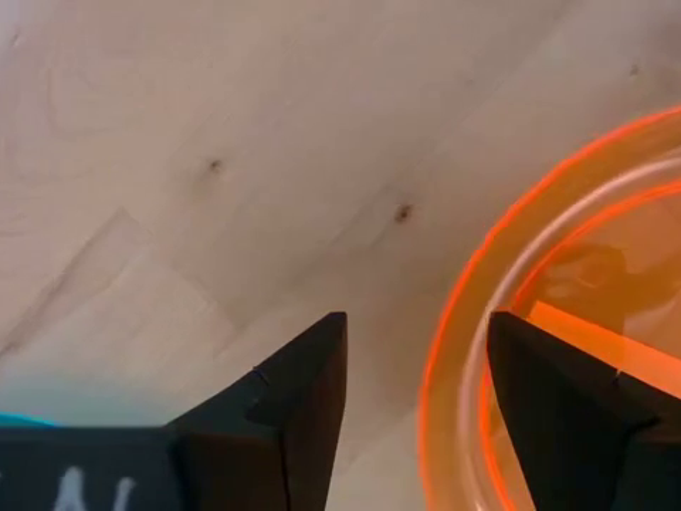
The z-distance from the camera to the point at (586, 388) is 2.6 inches.
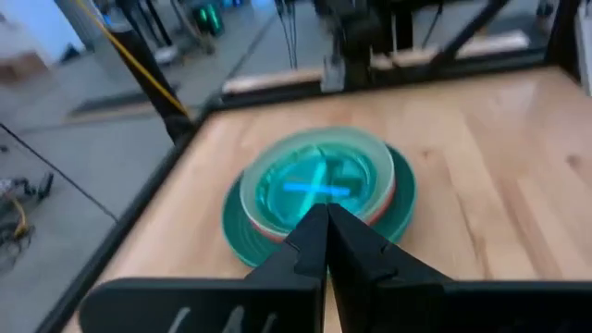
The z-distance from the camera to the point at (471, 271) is 12.3 inches.
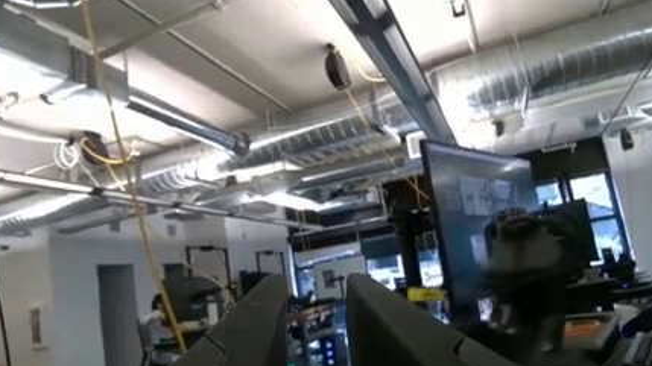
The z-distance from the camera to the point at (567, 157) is 229.7 inches.
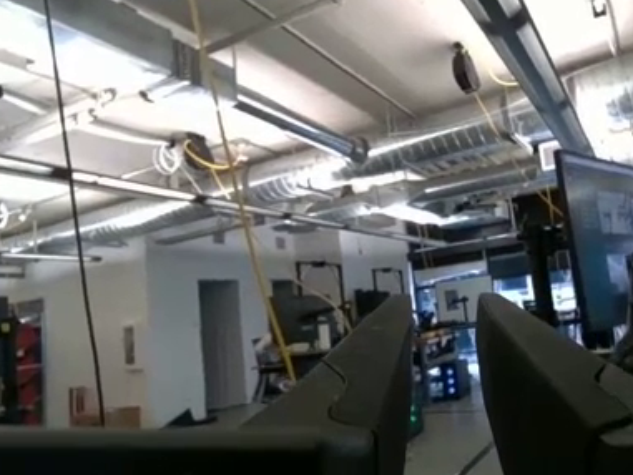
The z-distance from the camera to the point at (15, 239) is 239.5 inches.
